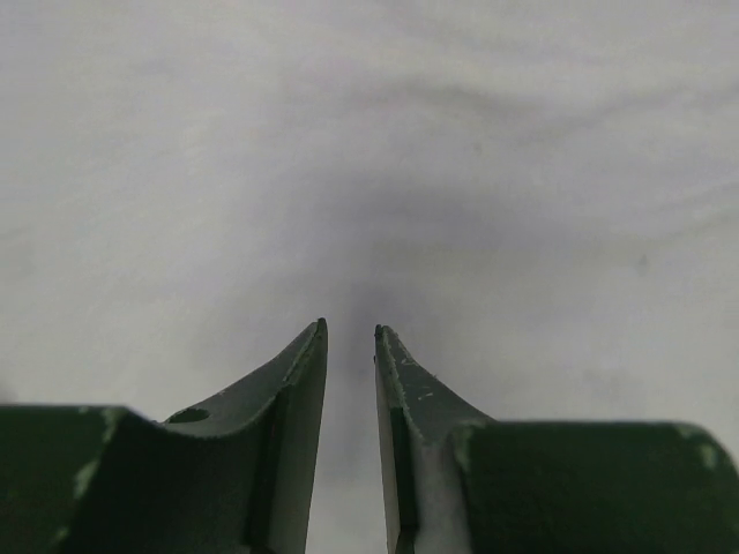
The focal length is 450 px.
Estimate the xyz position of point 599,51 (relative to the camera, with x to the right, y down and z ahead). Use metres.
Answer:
(0.103, -0.102, 0.199)

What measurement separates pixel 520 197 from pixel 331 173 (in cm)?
8.5

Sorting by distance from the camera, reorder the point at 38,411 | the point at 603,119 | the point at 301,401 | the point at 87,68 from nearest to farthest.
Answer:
the point at 38,411
the point at 301,401
the point at 87,68
the point at 603,119

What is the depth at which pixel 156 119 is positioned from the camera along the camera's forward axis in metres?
0.168

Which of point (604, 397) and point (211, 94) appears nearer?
point (211, 94)

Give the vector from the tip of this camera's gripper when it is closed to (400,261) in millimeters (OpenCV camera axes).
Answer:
(20, -26, 46)

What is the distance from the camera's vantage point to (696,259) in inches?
8.83

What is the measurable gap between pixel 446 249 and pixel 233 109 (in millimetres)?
104

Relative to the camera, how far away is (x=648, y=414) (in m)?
0.232

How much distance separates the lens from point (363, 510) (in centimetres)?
20.9

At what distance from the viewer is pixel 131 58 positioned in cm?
16.4

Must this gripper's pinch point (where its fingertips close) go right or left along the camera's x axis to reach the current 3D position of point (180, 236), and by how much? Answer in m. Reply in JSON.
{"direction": "left", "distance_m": 0.067}

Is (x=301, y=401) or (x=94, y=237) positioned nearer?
(x=301, y=401)

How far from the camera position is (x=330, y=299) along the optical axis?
19.1 centimetres

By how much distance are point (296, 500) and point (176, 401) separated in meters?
0.104

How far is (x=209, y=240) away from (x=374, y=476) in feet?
0.420

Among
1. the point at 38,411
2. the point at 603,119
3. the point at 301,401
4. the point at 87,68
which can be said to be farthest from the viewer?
the point at 603,119

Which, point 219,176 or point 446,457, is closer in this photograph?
point 446,457

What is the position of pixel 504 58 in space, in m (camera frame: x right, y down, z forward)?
(0.058, -0.094, 0.191)

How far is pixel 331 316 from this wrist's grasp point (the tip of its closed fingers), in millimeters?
44

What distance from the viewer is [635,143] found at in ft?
0.685

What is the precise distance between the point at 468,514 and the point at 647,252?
22.3cm

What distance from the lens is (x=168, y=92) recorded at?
0.168 metres

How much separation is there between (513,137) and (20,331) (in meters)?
0.214

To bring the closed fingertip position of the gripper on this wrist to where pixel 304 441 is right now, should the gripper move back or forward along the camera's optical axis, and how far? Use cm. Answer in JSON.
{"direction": "back", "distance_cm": 4.0}

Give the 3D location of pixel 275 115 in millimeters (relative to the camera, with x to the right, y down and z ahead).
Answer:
(-36, -64, 176)

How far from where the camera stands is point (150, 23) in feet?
0.536
